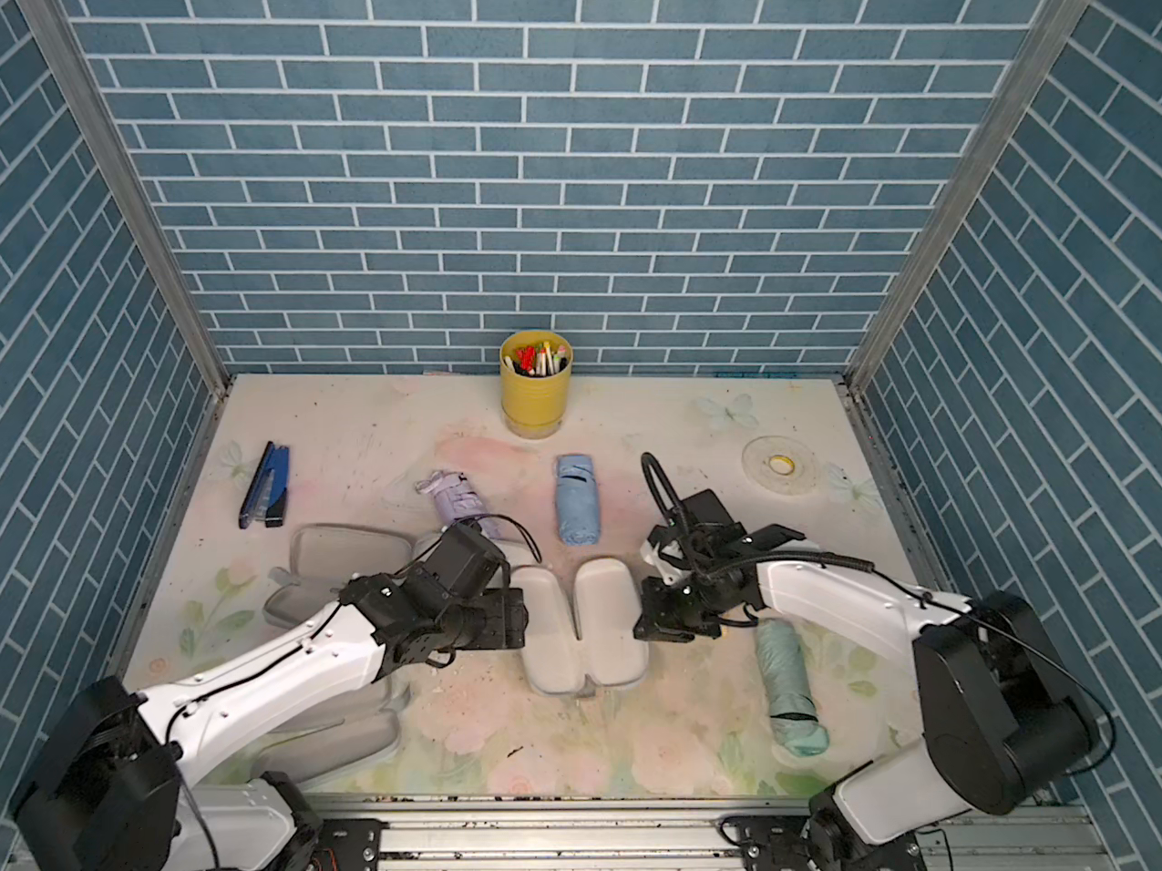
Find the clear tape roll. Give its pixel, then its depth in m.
(773, 463), 1.116 m
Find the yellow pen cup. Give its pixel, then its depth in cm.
(538, 413), 112.0 cm
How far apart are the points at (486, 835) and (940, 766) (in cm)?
49.5
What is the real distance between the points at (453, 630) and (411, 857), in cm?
30.3
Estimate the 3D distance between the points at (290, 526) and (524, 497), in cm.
36.6
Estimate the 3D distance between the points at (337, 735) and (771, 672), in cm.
55.6
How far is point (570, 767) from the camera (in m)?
0.817
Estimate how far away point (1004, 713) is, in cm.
45.4
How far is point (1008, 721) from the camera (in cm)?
45.2
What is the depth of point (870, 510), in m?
1.069
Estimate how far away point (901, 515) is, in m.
1.099
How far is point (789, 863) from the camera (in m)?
0.745
